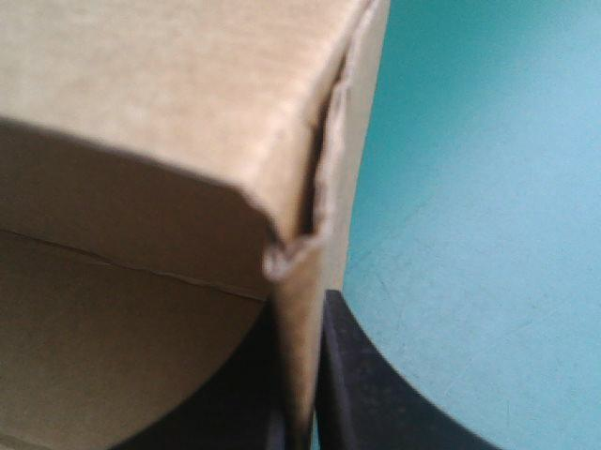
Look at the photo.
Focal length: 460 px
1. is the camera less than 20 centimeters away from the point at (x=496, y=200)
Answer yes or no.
No
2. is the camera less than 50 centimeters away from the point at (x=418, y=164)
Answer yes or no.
Yes
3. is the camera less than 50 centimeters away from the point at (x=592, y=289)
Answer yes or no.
Yes
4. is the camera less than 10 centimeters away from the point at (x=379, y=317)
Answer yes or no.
No
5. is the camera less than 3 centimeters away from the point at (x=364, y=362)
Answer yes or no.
No
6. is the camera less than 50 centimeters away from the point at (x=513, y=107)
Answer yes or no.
Yes
